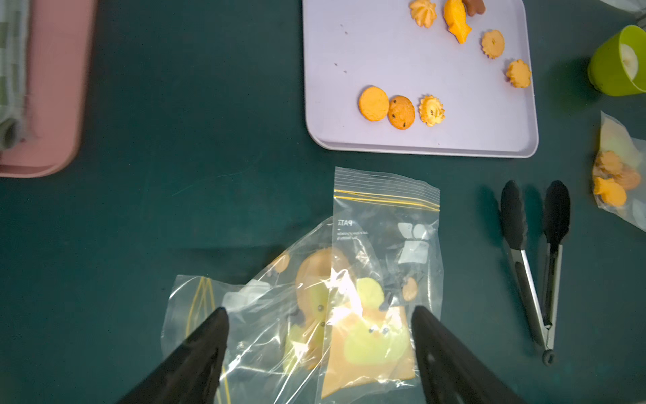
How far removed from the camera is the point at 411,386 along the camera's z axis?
0.28m

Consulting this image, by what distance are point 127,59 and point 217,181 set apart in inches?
5.76

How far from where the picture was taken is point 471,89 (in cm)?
34.5

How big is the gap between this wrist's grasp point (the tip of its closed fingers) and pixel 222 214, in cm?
18.3

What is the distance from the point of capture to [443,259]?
1.012ft

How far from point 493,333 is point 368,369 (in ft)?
0.69

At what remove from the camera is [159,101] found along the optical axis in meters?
0.24

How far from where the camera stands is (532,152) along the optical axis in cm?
35.3

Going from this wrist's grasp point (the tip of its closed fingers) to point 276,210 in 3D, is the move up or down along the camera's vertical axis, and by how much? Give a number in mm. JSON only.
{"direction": "up", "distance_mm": 34}

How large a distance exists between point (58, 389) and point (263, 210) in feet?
0.74

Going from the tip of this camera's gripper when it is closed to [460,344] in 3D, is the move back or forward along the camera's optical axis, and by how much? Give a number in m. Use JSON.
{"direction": "back", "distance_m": 0.022}

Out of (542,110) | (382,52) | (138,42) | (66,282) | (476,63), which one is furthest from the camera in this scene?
(542,110)

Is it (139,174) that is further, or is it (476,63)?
(476,63)

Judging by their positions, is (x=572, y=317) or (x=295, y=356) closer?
(x=295, y=356)

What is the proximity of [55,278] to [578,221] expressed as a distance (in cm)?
70.5

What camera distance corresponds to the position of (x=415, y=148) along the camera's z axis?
0.31 meters

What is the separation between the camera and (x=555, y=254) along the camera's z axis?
340 mm

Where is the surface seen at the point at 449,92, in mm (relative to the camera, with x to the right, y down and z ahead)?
(191, -140, 333)

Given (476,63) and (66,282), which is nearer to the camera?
(66,282)

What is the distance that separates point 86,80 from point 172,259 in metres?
0.18

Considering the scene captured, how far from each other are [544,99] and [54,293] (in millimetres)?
695

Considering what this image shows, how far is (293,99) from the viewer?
0.27 meters

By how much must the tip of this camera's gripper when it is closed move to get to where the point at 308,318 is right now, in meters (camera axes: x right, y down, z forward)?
(-0.012, 0.074, 0.148)

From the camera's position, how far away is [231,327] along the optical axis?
222mm

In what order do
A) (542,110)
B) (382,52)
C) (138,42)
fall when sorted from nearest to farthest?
1. (138,42)
2. (382,52)
3. (542,110)

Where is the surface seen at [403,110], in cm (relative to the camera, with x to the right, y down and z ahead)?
(11.3, -10.5, 30.3)

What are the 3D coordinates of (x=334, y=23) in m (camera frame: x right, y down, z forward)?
(0.020, -0.208, 0.294)
